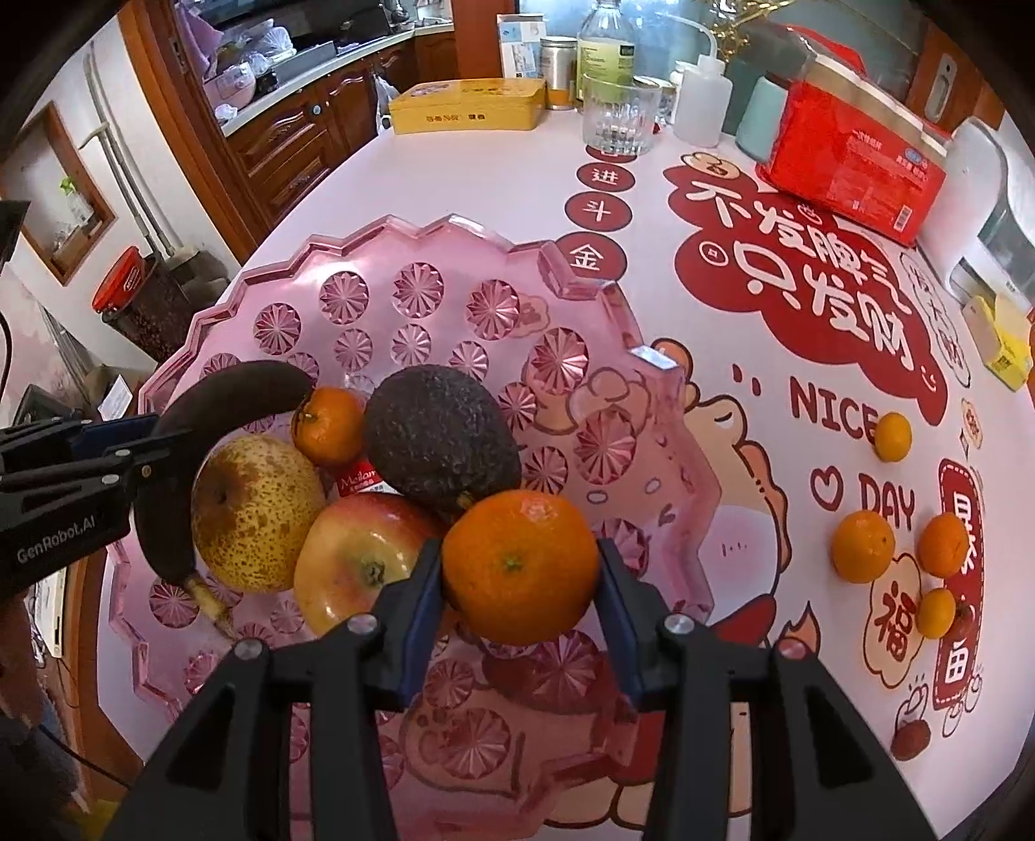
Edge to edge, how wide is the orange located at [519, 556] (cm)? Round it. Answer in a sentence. The real-world width of the orange located at [519, 556] is close to 4 cm.
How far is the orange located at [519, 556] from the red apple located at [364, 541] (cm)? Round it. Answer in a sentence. The distance of the orange located at [519, 556] from the red apple located at [364, 541] is about 6 cm.
